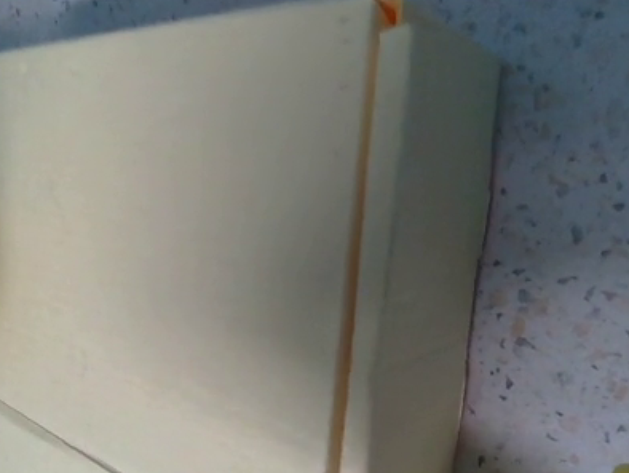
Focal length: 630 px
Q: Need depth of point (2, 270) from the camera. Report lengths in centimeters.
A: 17.6 centimeters.
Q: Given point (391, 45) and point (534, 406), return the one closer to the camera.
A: Point (391, 45).
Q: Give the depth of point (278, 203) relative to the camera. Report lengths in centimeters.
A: 11.0 centimeters.
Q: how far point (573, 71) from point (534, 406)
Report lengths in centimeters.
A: 6.6 centimeters.
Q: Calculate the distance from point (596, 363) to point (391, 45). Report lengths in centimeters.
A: 7.1 centimeters.
